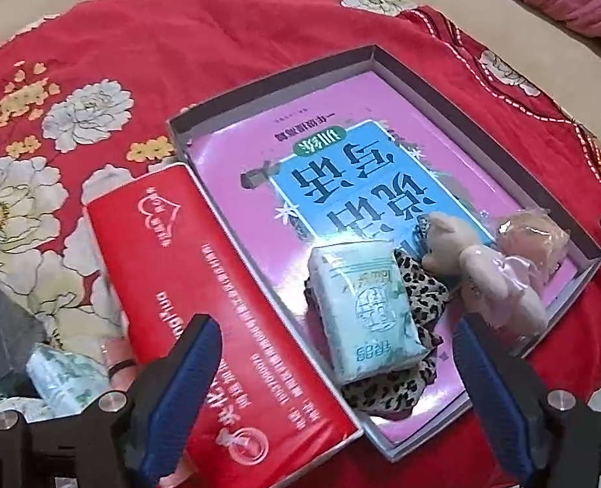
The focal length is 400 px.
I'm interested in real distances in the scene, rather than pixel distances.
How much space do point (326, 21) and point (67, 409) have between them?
45.5 cm

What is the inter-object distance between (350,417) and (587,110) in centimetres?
45.7

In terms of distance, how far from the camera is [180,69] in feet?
1.315

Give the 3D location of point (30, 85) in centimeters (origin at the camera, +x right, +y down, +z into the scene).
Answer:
(-34.9, -18.9, 39.6)

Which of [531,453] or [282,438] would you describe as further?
[282,438]

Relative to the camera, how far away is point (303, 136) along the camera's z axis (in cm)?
34.2

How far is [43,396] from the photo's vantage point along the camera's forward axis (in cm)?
19.1

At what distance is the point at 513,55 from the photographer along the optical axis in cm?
43.2

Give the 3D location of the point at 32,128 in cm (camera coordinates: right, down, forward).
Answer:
(-30.5, -12.1, 36.5)

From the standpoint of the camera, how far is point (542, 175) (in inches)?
12.26

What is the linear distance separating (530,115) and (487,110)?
5.5 cm

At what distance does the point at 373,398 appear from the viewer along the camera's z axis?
228 mm

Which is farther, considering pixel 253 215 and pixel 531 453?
pixel 253 215

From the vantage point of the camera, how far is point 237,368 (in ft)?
0.557

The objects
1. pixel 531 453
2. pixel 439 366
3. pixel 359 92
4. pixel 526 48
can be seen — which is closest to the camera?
pixel 531 453

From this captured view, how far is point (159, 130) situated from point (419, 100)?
0.823 ft

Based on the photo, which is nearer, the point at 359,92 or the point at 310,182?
the point at 310,182

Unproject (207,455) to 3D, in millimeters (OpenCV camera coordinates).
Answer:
(-41, 90, 150)

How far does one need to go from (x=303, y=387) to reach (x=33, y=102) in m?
0.452

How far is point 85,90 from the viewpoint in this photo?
390 mm

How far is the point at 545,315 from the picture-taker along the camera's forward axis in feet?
0.682

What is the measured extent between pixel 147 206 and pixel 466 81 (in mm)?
346

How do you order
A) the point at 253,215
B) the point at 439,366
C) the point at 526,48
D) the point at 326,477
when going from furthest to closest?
the point at 526,48 → the point at 253,215 → the point at 439,366 → the point at 326,477
